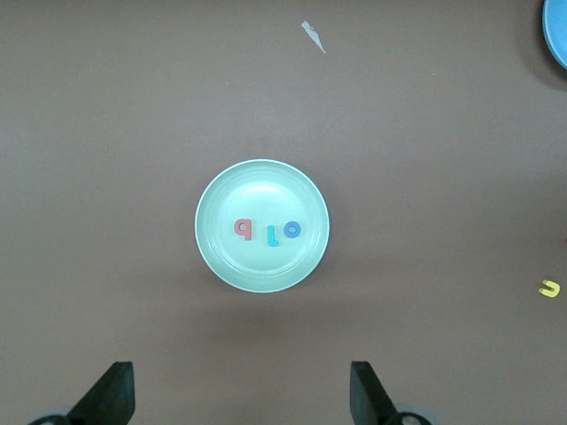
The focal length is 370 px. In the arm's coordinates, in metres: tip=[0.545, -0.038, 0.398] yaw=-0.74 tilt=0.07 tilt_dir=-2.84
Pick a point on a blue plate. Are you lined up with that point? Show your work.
Blue plate: pixel (262, 215)
Where the gripper would land: (269, 233)
Offset right in the picture ≈ -0.011 m
Offset up in the picture ≈ 0.027 m
Picture right, in the arm's axes = (cos(yaw), sin(yaw)) = (cos(-0.74), sin(-0.74)) = (0.738, -0.674)
Picture up, in the arm's axes = (-sin(yaw), cos(yaw)) = (0.674, 0.738)
Move = offset right * picture right + offset up * picture up = -0.011 * (0.738, -0.674) + 0.027 * (0.674, 0.738) = (0.010, 0.027) m
Goal = tip + move = (0.545, -0.038) + (0.010, 0.027) = (0.555, -0.011) m
Distance to move = sqrt(0.010^2 + 0.027^2) = 0.029 m
Lined up (within 0.02 m)? 0.029 >= 0.02, so no
